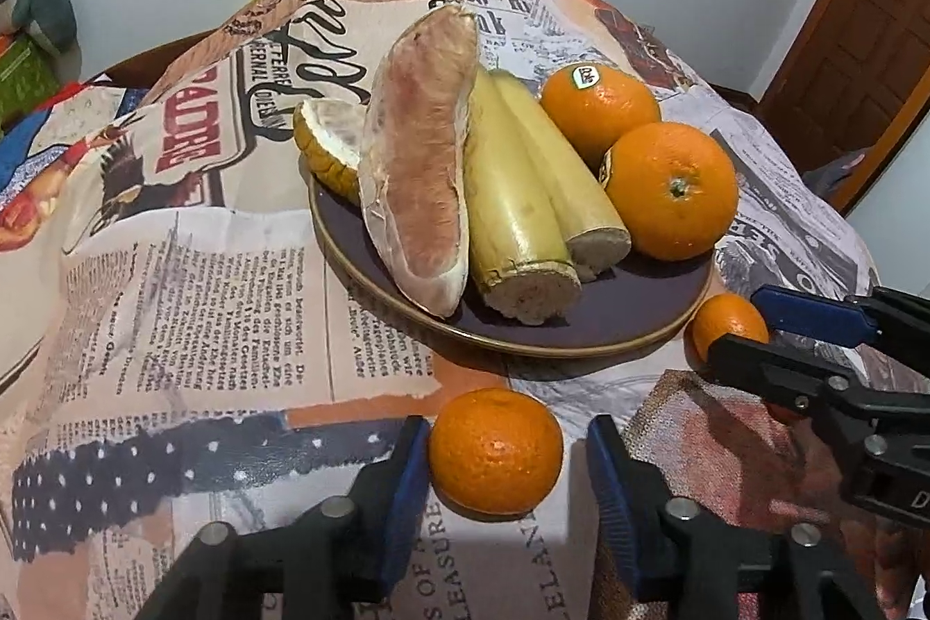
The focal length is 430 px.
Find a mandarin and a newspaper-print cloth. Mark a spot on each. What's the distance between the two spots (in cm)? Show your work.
Mandarin: pixel (497, 446), depth ≈ 10.1 cm
Newspaper-print cloth: pixel (165, 361), depth ≈ 10.8 cm
Gap across the image ≈ 11.4 cm
Depth gap = 10.8 - 10.1 = 0.7 cm
Straight-line distance = √(gap across the image² + depth gap²) = √(11.4² + 0.7²) = 11.4 cm
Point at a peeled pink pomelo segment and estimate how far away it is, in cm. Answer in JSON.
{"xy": [416, 123], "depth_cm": 12.4}
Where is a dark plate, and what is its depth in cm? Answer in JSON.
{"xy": [636, 305], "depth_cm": 17.0}
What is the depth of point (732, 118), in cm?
33.9
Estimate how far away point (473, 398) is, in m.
0.112
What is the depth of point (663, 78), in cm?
37.0
